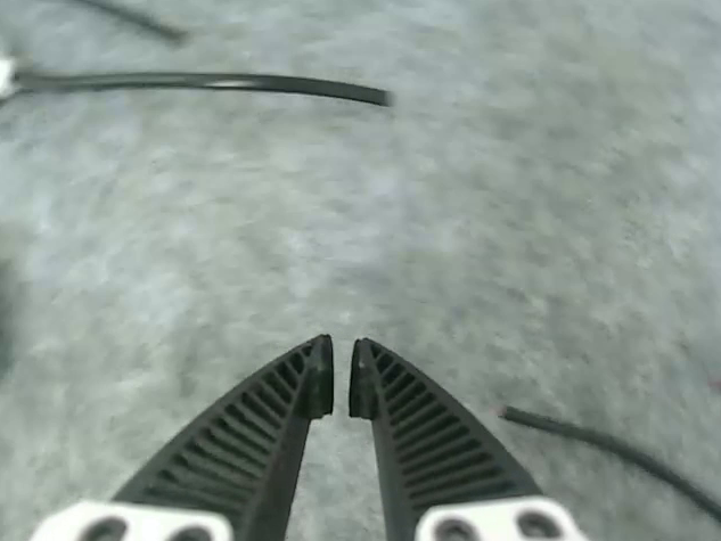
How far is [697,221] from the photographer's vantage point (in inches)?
7.08

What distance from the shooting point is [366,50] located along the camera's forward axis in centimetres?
18.6

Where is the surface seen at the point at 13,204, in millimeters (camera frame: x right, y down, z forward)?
(-116, -22, 175)

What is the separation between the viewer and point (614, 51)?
0.188 m

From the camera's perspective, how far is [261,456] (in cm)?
9.0

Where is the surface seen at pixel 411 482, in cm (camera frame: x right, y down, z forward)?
(0.9, 3.5, 8.6)

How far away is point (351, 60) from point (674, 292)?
14.0 cm

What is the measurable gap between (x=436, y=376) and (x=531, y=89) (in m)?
0.108

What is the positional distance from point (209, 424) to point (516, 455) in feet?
0.367

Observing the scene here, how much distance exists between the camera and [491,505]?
7.6cm

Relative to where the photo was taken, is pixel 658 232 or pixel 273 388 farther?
pixel 658 232

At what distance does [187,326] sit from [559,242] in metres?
0.129

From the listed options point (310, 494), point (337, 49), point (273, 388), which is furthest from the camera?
point (337, 49)

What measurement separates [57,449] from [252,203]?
3.90 inches

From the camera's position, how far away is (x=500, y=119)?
18.3 cm

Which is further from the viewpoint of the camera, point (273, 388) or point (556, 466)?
point (556, 466)

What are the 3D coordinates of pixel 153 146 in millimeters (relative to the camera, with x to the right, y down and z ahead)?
(-71, -43, 179)

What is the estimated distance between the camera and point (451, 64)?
0.186 metres

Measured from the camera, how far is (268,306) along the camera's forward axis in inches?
6.77

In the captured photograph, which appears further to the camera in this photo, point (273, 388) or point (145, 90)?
point (145, 90)

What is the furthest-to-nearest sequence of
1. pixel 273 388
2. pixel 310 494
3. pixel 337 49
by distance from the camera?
1. pixel 337 49
2. pixel 310 494
3. pixel 273 388

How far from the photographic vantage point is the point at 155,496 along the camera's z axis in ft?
0.259
